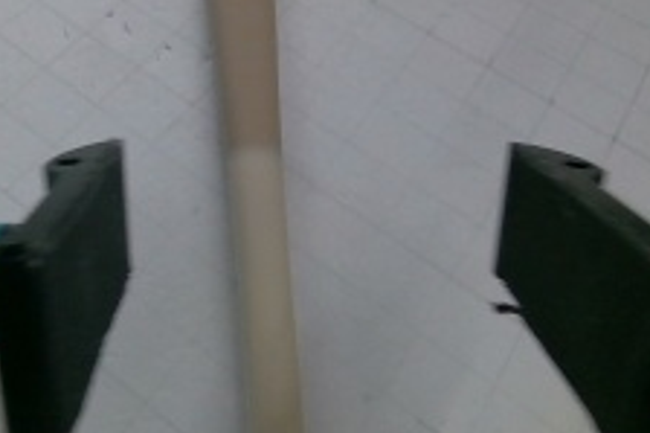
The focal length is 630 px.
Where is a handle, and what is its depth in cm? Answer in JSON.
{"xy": [242, 27], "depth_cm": 21.1}
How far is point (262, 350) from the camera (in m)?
0.163
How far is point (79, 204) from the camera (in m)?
0.083
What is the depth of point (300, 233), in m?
0.187
